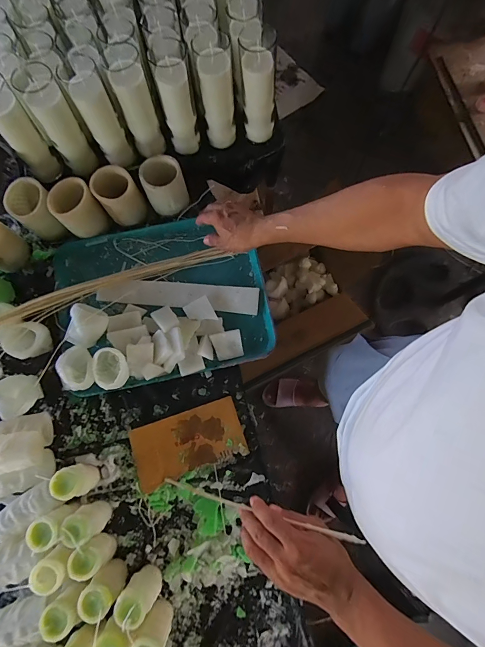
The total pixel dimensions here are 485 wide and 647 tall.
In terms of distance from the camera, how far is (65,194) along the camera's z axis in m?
0.71

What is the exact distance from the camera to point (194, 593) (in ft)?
2.10

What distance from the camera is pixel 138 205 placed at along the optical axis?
742 millimetres

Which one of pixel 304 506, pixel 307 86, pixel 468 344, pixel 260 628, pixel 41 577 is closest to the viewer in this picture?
pixel 468 344

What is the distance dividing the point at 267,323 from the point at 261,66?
0.49 m

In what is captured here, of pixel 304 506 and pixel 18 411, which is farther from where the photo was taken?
pixel 304 506

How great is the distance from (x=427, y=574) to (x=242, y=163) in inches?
32.65

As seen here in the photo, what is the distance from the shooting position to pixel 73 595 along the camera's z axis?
568 millimetres

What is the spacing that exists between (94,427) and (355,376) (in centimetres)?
54.0

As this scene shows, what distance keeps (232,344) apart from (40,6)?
825 mm

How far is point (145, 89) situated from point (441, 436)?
29.25 inches

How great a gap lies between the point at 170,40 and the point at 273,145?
29.0 cm

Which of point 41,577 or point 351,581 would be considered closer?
point 351,581

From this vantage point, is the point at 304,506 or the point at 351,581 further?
the point at 304,506

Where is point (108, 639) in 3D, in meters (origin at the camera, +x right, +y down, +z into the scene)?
(-0.213, 0.502, 0.538)

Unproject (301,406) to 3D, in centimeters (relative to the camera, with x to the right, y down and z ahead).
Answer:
(24.0, 33.9, 138.0)

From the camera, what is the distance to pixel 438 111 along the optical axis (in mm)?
1563

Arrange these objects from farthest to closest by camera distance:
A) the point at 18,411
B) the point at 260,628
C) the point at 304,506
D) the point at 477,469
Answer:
the point at 304,506 > the point at 18,411 > the point at 260,628 > the point at 477,469

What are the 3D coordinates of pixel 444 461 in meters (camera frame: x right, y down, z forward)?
(0.151, 0.103, 0.253)

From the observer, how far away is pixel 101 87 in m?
0.65

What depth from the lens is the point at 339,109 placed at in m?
1.78

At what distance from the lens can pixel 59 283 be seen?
76.2 cm

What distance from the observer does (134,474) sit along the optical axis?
2.260 ft
